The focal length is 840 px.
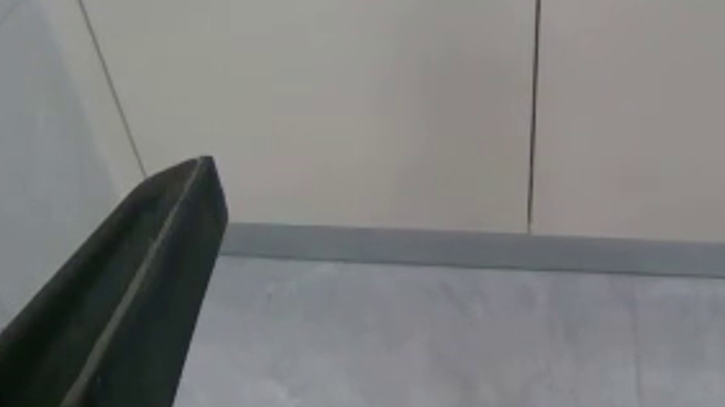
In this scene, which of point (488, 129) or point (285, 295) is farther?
point (285, 295)

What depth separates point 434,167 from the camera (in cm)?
82.4

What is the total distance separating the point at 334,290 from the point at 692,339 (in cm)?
41.3

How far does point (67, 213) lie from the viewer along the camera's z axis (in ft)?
2.658

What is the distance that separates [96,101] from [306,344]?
1.094ft

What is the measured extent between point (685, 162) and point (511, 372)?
0.288 meters

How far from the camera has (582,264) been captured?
958 mm

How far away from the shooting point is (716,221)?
0.808 m

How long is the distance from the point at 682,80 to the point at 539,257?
12.66 inches

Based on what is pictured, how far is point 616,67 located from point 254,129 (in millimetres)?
348

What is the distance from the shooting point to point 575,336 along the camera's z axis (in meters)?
0.898

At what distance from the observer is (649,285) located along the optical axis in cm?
93.7

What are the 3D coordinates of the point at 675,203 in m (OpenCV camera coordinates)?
(0.314, -0.001, 0.803)

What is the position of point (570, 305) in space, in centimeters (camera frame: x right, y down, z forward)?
(23.8, 11.7, 93.1)

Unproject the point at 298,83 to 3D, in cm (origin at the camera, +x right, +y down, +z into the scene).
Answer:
(-5.6, -11.1, 77.8)

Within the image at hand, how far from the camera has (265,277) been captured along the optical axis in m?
1.019

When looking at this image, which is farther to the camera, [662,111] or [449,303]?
[449,303]

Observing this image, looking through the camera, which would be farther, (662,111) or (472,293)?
(472,293)

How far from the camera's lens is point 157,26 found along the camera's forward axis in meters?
0.761

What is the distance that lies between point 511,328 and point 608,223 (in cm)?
16.8

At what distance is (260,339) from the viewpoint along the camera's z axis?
948 mm
